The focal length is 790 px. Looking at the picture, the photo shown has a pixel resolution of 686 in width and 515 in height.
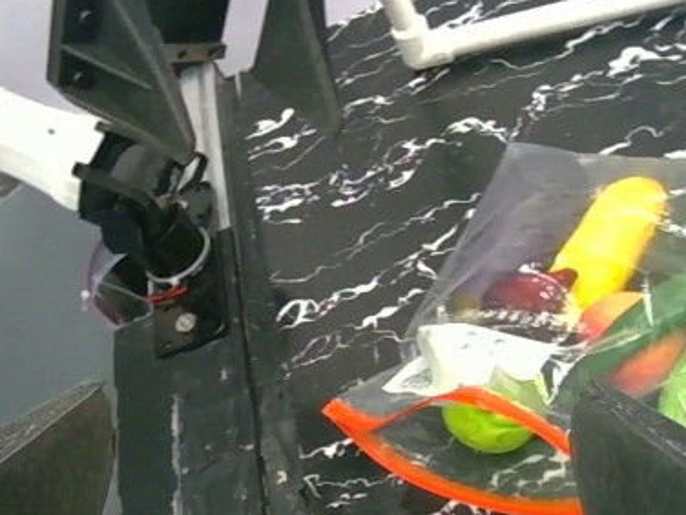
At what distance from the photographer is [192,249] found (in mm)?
695

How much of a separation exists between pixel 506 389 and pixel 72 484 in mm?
325

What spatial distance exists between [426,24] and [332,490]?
0.439m

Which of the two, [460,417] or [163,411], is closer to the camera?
[460,417]

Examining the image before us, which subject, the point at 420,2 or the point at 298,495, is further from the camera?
the point at 420,2

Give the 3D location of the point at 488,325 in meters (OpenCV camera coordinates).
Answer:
(0.087, 0.041, 0.472)

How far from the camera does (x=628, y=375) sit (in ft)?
1.422

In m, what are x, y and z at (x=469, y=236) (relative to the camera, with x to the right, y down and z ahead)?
(0.086, -0.014, 0.539)

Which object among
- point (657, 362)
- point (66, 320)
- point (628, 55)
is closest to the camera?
point (657, 362)

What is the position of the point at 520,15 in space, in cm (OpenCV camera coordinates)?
(16.2, -22.0, 72.8)

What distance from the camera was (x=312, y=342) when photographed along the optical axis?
2.049 feet

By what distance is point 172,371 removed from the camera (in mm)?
665

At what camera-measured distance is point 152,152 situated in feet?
2.126

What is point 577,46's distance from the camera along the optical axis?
713 mm

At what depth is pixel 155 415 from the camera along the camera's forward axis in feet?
2.104

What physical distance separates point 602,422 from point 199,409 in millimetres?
535

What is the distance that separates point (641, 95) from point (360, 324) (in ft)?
0.974

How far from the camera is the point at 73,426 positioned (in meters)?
0.124

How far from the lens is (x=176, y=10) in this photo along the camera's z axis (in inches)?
16.22

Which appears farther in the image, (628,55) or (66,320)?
(66,320)

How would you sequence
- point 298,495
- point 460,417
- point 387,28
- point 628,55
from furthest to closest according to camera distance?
point 387,28, point 628,55, point 298,495, point 460,417

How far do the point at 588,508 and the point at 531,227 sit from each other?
1.229ft

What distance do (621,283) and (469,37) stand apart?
1.163ft
